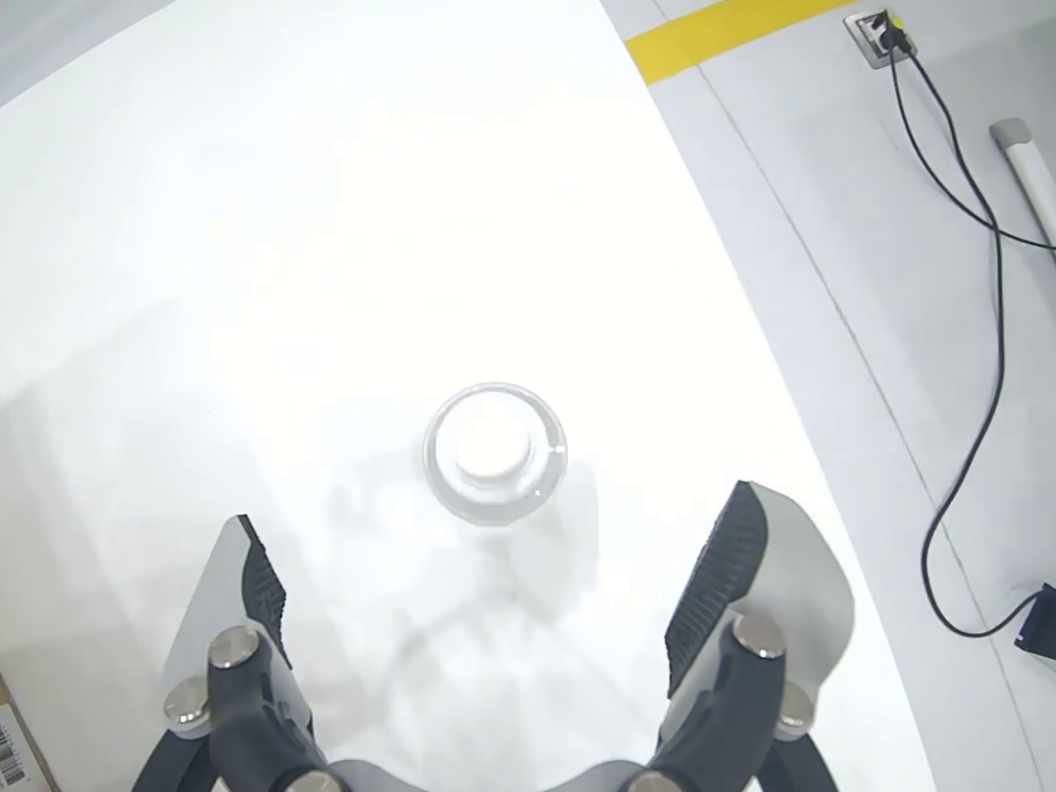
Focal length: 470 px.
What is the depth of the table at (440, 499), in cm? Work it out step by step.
Actual span ≈ 41.2 cm
Edge pixels: (15, 693), (768, 350)
Span in the image = sqrt((768 - 15)^2 + (693 - 350)^2) = 827 px
Distance from the camera = focal length * actual span / span in the image = 470 * 41.2 / 827 = 23.4 cm
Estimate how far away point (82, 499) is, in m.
0.223
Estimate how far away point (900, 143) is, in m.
0.794
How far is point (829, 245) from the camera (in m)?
0.784
